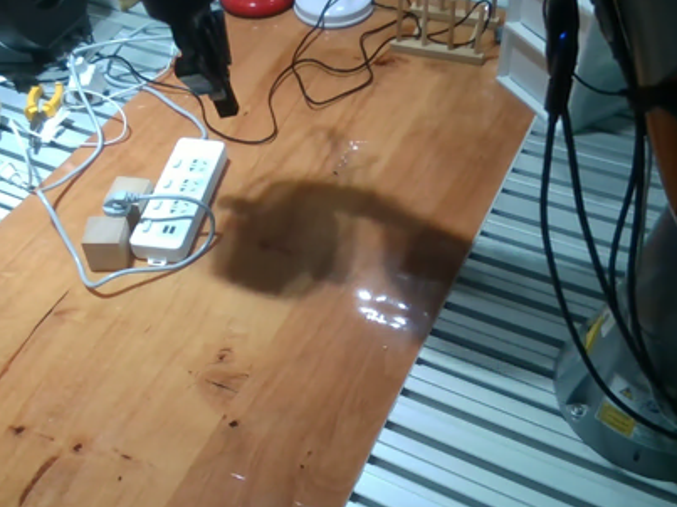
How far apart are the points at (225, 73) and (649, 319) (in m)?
0.486
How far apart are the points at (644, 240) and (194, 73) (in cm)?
45.0
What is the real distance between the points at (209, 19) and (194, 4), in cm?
5.1
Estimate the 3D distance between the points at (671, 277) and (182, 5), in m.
0.508
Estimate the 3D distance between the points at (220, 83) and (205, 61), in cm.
2.6
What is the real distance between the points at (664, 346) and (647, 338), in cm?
1.6
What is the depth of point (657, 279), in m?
0.677
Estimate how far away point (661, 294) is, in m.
0.672
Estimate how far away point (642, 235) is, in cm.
70.3
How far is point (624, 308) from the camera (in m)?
0.698
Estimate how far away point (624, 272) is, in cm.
70.7
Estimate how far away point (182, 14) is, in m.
0.736
